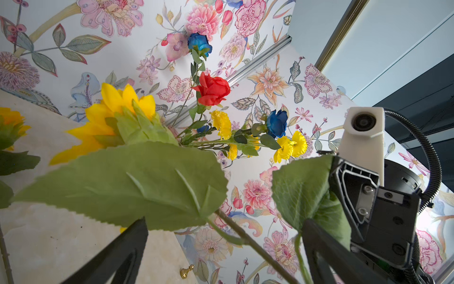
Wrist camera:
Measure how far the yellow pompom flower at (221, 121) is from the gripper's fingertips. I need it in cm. 30.4 cm
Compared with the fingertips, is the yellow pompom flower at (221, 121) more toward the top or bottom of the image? top
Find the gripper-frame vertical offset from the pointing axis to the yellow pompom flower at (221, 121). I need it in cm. 5.3 cm down
